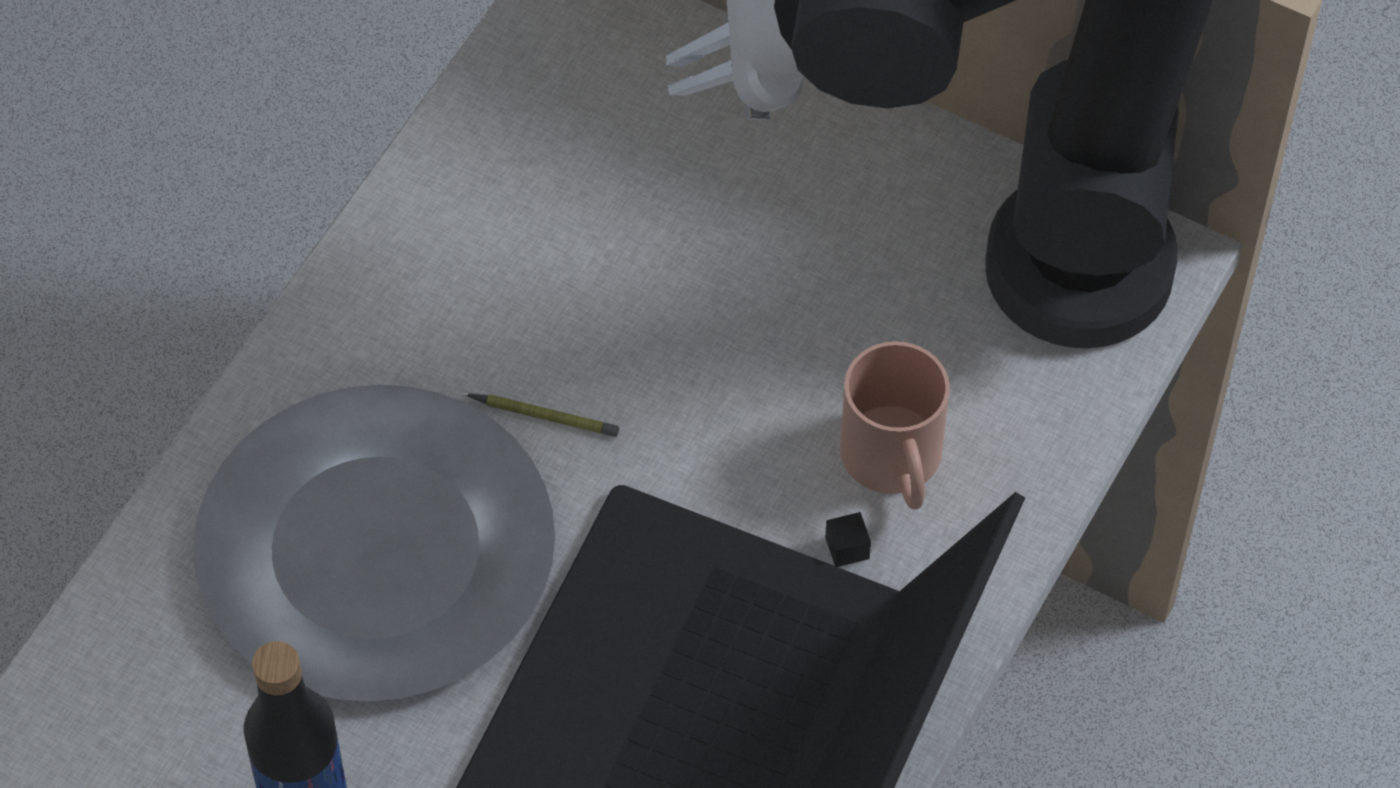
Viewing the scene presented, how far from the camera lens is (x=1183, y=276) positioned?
109.01 inches

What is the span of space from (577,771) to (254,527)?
306 millimetres

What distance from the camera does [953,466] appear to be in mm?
2682

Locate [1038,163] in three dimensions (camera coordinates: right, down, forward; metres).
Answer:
(0.241, -0.164, 2.614)

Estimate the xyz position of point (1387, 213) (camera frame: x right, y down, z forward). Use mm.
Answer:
(661, -174, 3536)

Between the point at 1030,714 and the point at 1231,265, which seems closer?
the point at 1231,265

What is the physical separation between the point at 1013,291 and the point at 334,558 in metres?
0.54

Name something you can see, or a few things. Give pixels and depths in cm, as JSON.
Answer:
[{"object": "pen", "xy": [546, 414], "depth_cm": 269.4}, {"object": "mug", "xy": [894, 419], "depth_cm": 269.8}]

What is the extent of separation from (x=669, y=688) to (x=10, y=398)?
1070mm

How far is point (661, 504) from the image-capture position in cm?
265.1

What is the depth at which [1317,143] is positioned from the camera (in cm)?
357.8

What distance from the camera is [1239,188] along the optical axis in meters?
2.73

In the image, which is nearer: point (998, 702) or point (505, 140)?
point (505, 140)

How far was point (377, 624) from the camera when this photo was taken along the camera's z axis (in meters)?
2.61

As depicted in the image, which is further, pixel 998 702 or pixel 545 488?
pixel 998 702

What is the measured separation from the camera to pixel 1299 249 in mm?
3514

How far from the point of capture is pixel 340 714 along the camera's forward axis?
2.58 meters

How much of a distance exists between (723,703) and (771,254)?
386 mm
